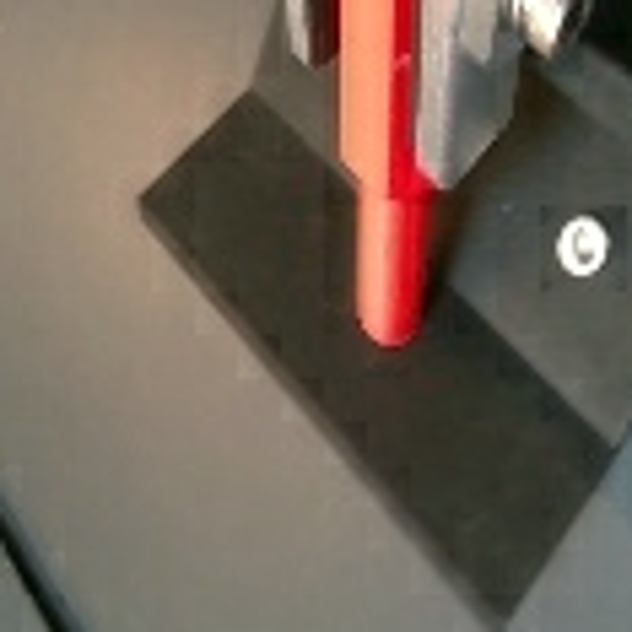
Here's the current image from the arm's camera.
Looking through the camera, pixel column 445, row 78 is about 0.12 meters away.
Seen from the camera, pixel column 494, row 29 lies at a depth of 0.11 meters.
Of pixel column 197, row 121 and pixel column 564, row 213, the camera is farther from pixel column 197, row 121.
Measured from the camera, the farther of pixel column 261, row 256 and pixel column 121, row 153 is pixel column 121, row 153.
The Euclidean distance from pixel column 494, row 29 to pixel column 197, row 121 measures 0.16 meters.
